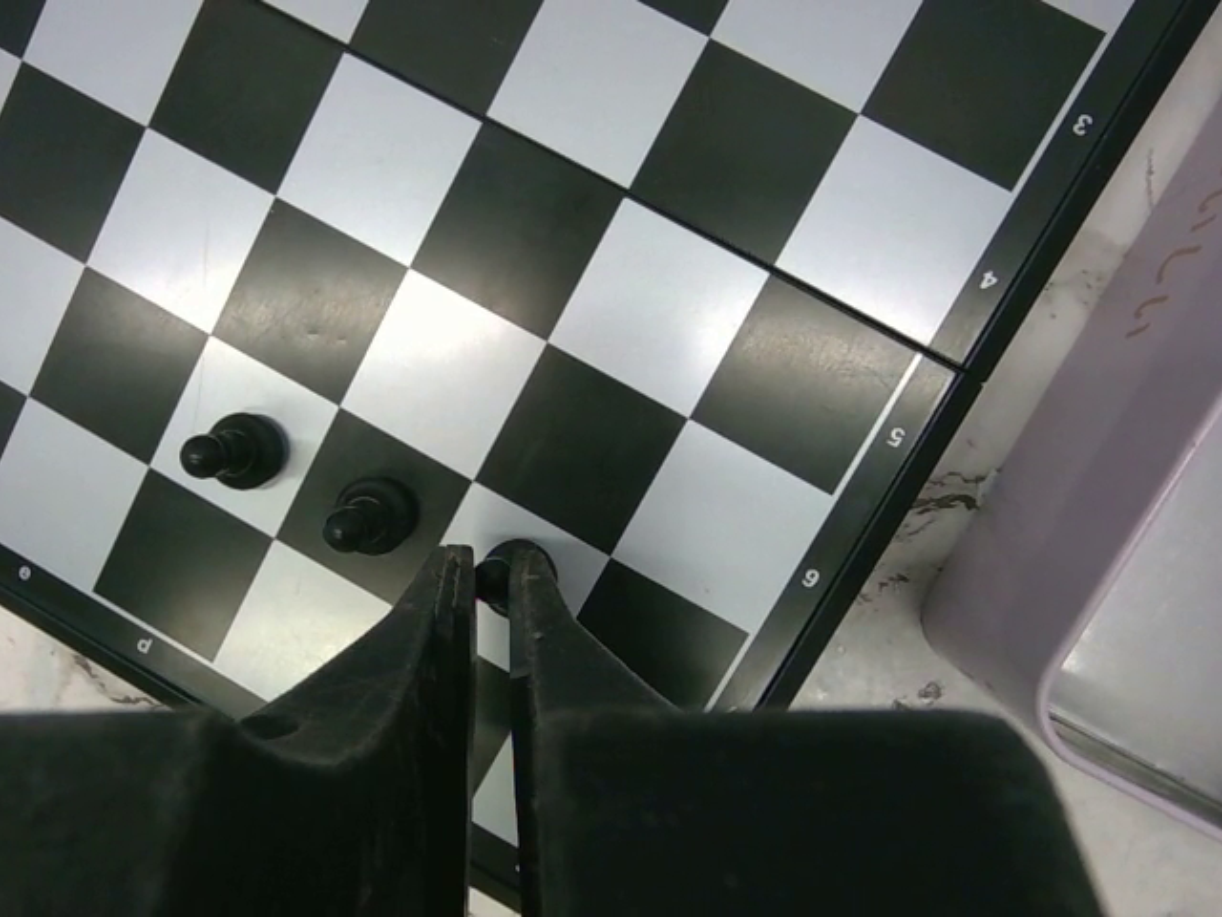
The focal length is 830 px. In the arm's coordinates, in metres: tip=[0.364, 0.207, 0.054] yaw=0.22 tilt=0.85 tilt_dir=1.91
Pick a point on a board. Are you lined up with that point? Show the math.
Board: pixel (627, 285)
Where the gripper would land, going straight down: (511, 553)
Offset right in the image ≈ 0.023 m
Offset up in the image ≈ 0.053 m
Image right, in the arm's axes = (cos(yaw), sin(yaw)) = (cos(0.22), sin(0.22)) = (0.976, 0.218)
Image up, in the arm's axes = (-sin(yaw), cos(yaw)) = (-0.218, 0.976)
Move = offset right * image right + offset up * image up = 0.023 * (0.976, 0.218) + 0.053 * (-0.218, 0.976) = (0.011, 0.057) m
Target = tip + move = (0.364, 0.207) + (0.011, 0.057) = (0.375, 0.264) m
Distance to move = sqrt(0.011^2 + 0.057^2) = 0.058 m
Lined up (within 0.02 m)? 0.058 >= 0.02, so no
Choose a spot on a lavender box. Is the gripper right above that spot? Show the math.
Lavender box: pixel (1133, 411)
Where the gripper would land, going straight down: (511, 553)
Offset right in the image ≈ 0.107 m
Offset up in the image ≈ 0.027 m
Image right, in the arm's axes = (cos(yaw), sin(yaw)) = (cos(0.22), sin(0.22)) = (0.976, 0.218)
Image up, in the arm's axes = (-sin(yaw), cos(yaw)) = (-0.218, 0.976)
Move = offset right * image right + offset up * image up = 0.107 * (0.976, 0.218) + 0.027 * (-0.218, 0.976) = (0.099, 0.050) m
Target = tip + move = (0.364, 0.207) + (0.099, 0.050) = (0.463, 0.257) m
Distance to move = sqrt(0.099^2 + 0.050^2) = 0.111 m
Lined up (within 0.02 m)? 0.111 >= 0.02, so no
